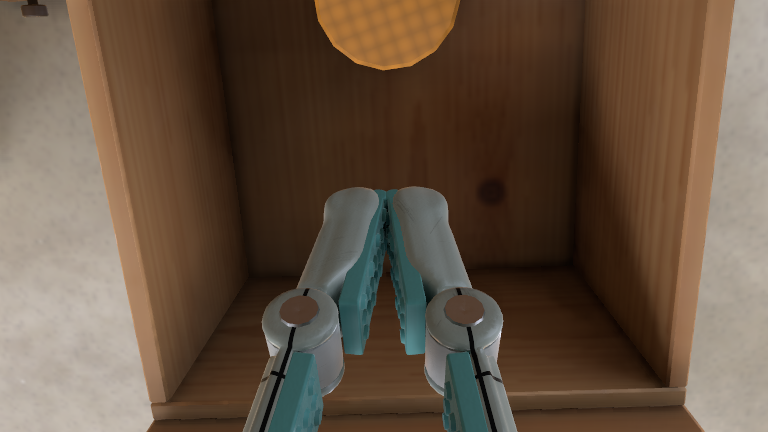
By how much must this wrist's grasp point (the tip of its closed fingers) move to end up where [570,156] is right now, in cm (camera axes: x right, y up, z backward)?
(10.0, 3.8, -18.4)

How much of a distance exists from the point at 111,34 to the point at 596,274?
236 mm

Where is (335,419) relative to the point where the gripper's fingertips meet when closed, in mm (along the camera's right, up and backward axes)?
(-19, -72, -95)

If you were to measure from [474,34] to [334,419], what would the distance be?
0.643ft

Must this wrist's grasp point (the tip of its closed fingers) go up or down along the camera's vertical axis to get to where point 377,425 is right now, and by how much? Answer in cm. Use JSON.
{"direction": "down", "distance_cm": 7.2}

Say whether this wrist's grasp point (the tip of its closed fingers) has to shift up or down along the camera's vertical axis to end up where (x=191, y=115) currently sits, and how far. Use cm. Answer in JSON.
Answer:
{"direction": "up", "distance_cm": 5.1}

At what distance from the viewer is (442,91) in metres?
0.296

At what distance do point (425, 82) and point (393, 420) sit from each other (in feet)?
0.556

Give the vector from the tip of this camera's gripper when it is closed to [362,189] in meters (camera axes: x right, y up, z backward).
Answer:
(-0.005, 0.012, -0.002)

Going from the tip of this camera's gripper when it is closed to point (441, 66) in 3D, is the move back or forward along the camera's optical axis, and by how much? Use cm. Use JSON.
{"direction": "forward", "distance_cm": 17.2}

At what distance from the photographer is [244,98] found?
300 millimetres

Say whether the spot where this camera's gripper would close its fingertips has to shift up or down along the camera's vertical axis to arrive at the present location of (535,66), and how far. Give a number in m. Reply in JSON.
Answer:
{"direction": "up", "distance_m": 0.084}

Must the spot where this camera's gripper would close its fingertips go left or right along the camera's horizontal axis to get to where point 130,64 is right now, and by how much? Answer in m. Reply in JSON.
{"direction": "left", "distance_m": 0.090}

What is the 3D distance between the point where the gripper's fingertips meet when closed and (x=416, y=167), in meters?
0.192

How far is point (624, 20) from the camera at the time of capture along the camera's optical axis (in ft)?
0.765

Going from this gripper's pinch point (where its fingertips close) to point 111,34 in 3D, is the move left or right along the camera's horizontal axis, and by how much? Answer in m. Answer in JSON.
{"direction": "left", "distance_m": 0.090}

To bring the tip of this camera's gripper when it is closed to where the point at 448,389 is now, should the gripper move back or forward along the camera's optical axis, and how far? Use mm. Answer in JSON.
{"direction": "back", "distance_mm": 34}

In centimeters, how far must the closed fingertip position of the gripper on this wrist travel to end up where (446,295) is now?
2.7

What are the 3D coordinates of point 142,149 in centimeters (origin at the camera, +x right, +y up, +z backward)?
(-8.8, 2.4, -20.4)

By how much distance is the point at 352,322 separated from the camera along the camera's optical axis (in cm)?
10.1
